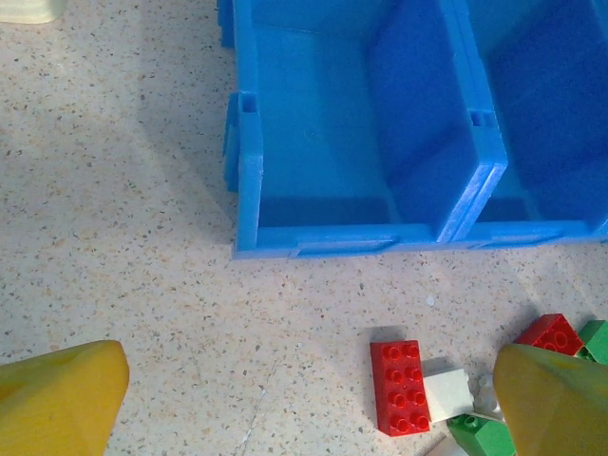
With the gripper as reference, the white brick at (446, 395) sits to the right.
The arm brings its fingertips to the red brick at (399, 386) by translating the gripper 2.6 inches right, 5.9 inches down and 4.7 inches forward.
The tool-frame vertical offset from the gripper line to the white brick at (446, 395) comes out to 6.5 inches down.
